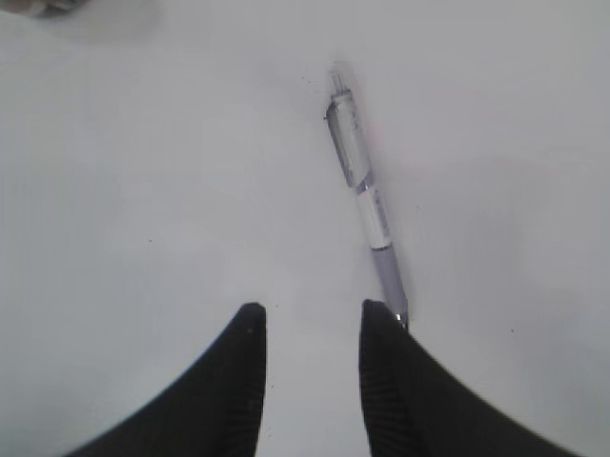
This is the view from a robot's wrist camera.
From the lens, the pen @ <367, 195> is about 24.2 centimeters away.
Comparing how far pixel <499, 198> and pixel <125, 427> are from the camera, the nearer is pixel <125, 427>.
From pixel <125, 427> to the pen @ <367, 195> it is 18.7 centimeters.
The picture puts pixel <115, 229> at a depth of 25.8 centimeters.
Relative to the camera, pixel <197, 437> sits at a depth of 6.5 centimeters.
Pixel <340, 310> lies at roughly 26.6 centimeters from the camera.
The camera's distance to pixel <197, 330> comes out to 27.1 centimeters.
